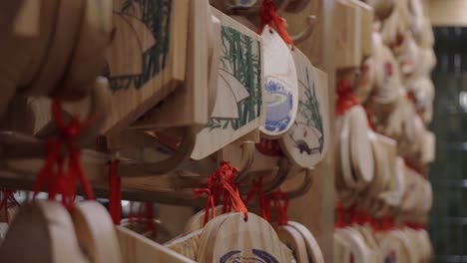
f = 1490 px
What distance separates the red cord at (57, 160) from the camera?
~895 mm

Give me the depth of the hanging hook at (166, 162).
~1081 mm

Tell me how far into the scene the hanging wooden tag at (233, 90) sits, measured from the camera.
~1205 mm

Is the spot at (80, 210) in front of the spot at (313, 134), as seen from the camera? Yes or no?
yes

please estimate depth for the spot at (53, 142)
~892 mm

Give an estimate of the distance between the spot at (53, 142) and the hanging wooden tag at (233, 90).
~333 mm

Depth estimate for the spot at (33, 112), please.
~1089 mm

